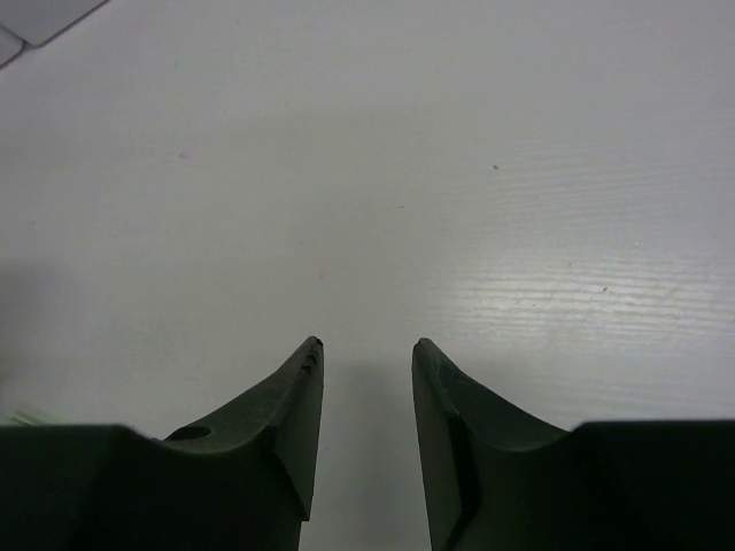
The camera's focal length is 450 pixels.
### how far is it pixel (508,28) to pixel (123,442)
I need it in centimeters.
28.7 centimeters.

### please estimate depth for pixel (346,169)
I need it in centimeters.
26.7 centimeters.

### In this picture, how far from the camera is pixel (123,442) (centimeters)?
3.6 centimeters.

